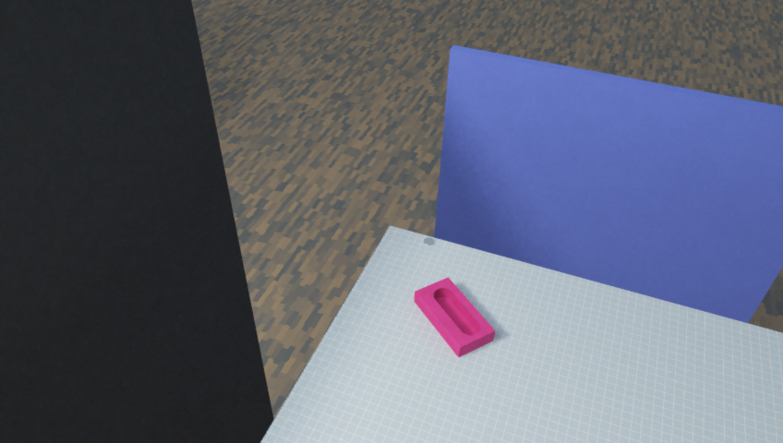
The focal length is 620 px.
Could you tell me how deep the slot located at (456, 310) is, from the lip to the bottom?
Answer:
2.1 centimetres.
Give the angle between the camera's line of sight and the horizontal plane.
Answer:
41 degrees.
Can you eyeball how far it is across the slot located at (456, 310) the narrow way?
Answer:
3.1 centimetres.
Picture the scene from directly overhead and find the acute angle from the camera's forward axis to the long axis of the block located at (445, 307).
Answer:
31 degrees.
